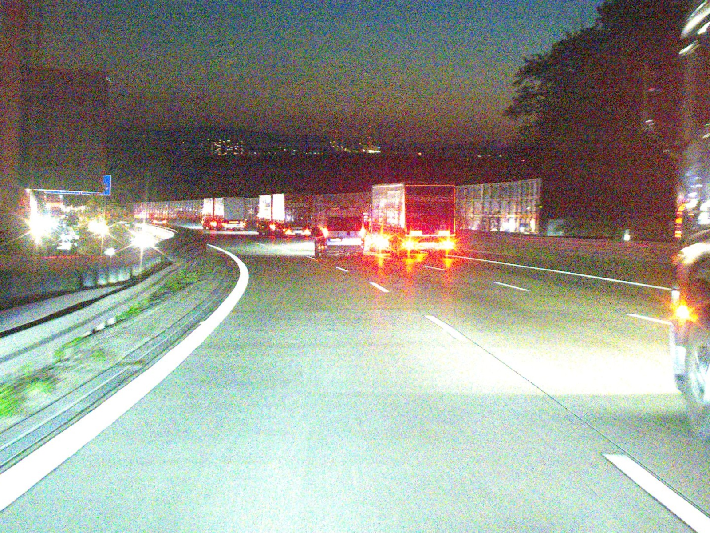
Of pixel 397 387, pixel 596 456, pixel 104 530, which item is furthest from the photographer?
pixel 397 387

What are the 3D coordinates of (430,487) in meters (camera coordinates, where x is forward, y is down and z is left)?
(9.30, 1.34, -0.46)

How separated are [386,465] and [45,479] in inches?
88.2

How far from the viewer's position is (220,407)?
13.7m

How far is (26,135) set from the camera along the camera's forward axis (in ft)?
70.3

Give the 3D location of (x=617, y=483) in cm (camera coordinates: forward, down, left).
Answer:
(950, 134, -164)

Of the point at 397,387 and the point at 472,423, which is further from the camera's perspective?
the point at 397,387

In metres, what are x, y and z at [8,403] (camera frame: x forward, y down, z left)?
(12.58, 1.12, 2.86)

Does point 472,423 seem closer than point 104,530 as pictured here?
No

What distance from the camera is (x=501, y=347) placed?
67.9ft

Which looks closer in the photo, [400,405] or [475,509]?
[475,509]

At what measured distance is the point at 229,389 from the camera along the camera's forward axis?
15.3 m

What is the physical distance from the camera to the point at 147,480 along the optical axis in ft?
31.6

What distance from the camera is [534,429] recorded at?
39.7ft

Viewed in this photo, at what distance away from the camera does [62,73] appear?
22.5 m

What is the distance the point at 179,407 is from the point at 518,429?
10.8 ft

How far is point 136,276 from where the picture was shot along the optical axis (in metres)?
25.4

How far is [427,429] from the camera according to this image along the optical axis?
12044 millimetres

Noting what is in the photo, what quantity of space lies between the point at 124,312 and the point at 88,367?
3018 mm

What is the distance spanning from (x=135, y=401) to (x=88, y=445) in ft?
9.58

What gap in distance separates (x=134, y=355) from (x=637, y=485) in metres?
10.8

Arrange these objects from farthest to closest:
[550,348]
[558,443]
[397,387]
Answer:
1. [550,348]
2. [397,387]
3. [558,443]

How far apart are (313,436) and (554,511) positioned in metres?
3.48
